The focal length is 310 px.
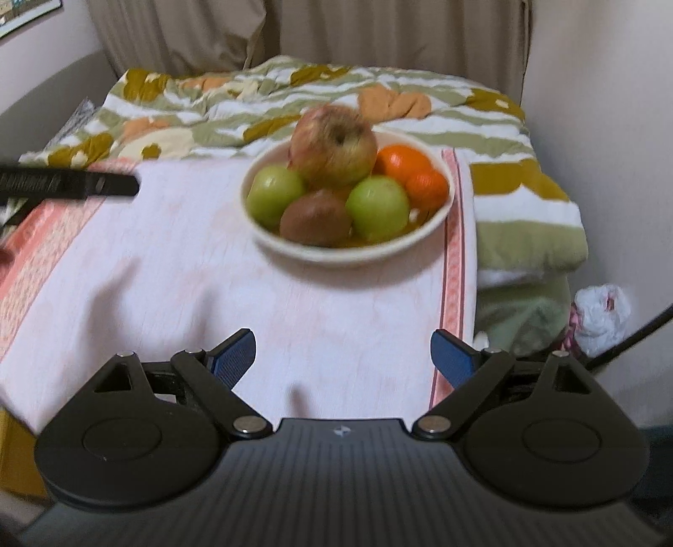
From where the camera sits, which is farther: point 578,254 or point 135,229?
point 578,254

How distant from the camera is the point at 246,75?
109.9 centimetres

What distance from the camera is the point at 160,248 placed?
28.3 centimetres

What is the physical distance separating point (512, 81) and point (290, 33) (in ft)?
3.259

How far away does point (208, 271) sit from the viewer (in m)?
0.260

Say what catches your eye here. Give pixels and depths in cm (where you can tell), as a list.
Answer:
- bowl (397, 245): 22.0 cm
- kiwi (316, 223): 21.4 cm
- big apple (332, 145): 22.6 cm
- black bar (70, 184)

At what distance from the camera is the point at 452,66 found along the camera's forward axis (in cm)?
114.6

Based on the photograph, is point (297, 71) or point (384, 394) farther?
point (297, 71)

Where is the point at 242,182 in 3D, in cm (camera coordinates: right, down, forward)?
(-9.4, -7.5, 28.2)

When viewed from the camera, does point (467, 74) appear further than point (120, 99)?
Yes

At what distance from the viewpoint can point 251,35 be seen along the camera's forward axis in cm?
104.5

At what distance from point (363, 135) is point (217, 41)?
1414mm

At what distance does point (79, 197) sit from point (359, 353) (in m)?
0.194

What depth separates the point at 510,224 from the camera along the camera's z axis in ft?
1.370

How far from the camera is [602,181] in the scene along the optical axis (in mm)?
541

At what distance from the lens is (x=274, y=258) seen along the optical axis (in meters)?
0.264

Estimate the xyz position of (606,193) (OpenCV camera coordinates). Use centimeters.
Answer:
(62.5, -16.0, 52.7)

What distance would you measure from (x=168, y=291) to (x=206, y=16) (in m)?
1.443
